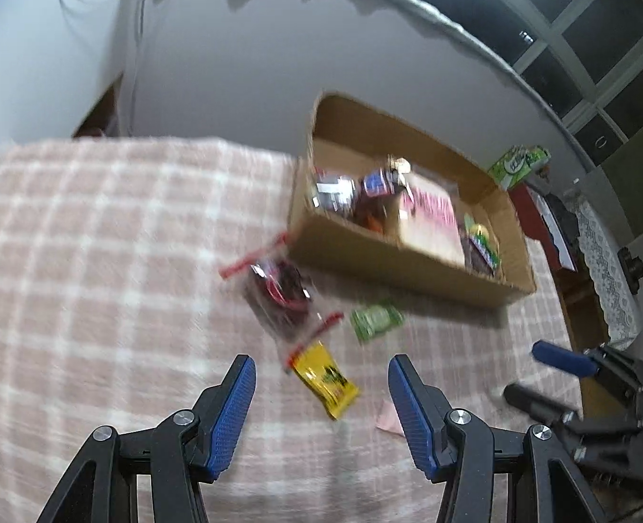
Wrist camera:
Q: Estimate the camera's range to the spot at pixel (x=278, y=347). Reply in plain English.
A: The spot at pixel (x=278, y=347) sits about 18.8cm away.
Q: What's the range from the camera to the spot at pixel (x=163, y=238)? Reply in plain English.
A: Maybe 19.1cm.
Q: What is the direct line distance between the spot at pixel (x=559, y=195) and the spot at pixel (x=278, y=347)? Reply in plain English.
A: 139.1cm
Q: Tell me how far into the scene the spot at pixel (x=314, y=330) sits, measured from the camera. Reply in plain English.
A: Looks like 20.4cm.
Q: What's the camera's distance to the spot at pixel (x=420, y=472)? Reply in plain English.
A: 17.5cm or so.
Q: The spot at pixel (x=214, y=70) vs the spot at pixel (x=296, y=315), which is nearer the lens? Reply in plain English.
A: The closer one is the spot at pixel (x=296, y=315).
Q: What's the camera depth reading for the spot at pixel (x=559, y=195)? Reply in plain English.
A: Looks like 96.2cm.
